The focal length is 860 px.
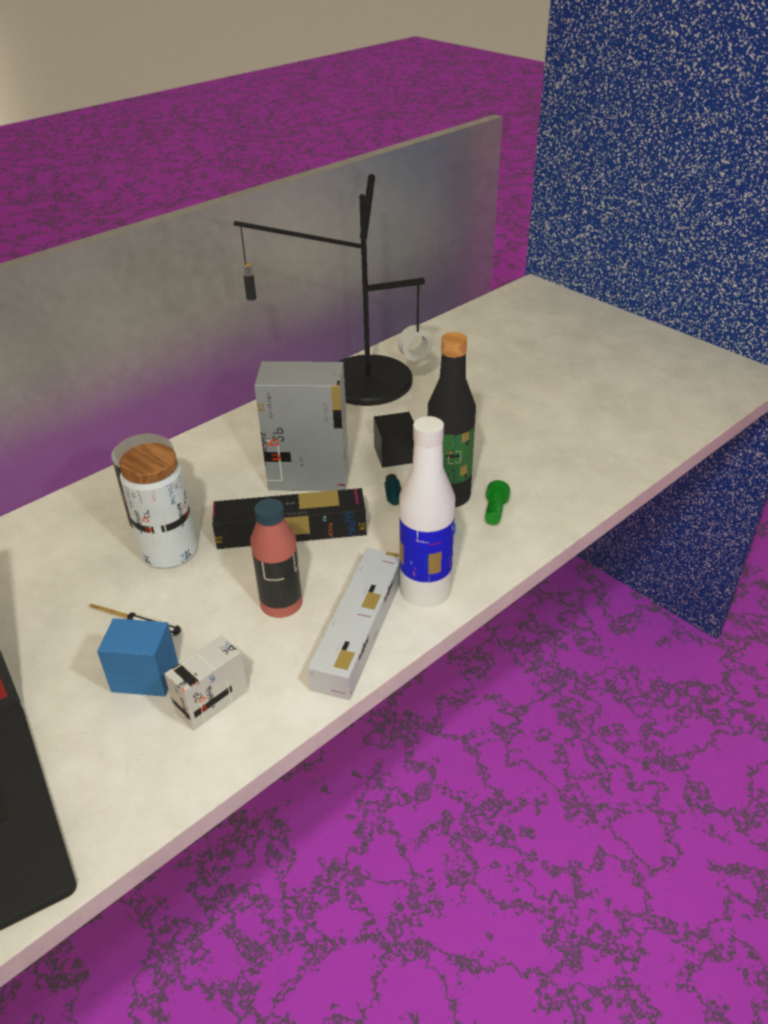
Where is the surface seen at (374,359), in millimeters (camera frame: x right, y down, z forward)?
(-15, -249, 1396)

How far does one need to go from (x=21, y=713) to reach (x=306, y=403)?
0.48 meters

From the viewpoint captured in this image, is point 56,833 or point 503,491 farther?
point 503,491

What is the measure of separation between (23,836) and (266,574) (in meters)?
0.34

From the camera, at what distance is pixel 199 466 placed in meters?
1.20

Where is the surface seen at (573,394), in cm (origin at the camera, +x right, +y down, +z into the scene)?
(29.4, -18.2, 133.0)

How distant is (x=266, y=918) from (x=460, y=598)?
0.67 meters

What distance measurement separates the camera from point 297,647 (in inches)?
36.98

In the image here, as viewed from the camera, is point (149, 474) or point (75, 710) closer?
point (75, 710)

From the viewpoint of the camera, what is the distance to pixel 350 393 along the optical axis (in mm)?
1317

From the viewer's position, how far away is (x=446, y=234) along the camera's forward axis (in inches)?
63.99

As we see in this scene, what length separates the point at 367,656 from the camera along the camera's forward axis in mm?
919

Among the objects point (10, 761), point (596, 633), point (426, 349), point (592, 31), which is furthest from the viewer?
point (596, 633)

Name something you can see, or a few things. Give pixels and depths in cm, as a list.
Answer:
- block [137, 656]: 85.2 cm
- bottle [455, 415]: 103.1 cm

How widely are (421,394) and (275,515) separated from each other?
512 mm

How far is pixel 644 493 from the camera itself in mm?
1148

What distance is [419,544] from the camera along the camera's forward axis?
3.025ft

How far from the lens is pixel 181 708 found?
849 mm
